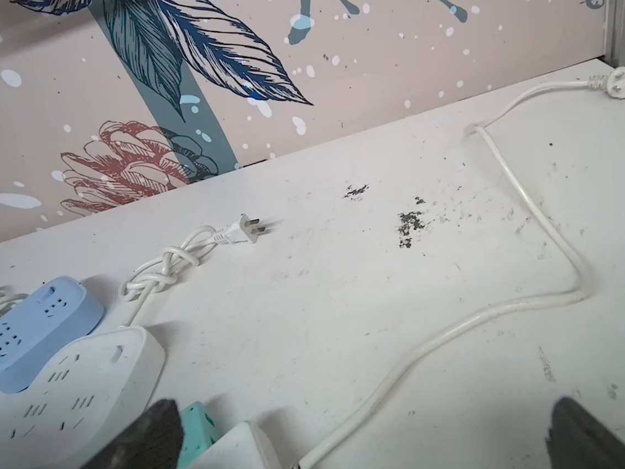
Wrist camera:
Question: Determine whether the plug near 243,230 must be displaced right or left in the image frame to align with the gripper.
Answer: right

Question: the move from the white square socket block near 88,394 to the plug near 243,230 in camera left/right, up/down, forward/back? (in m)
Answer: 0.072 m right, 0.101 m up, 0.121 m forward

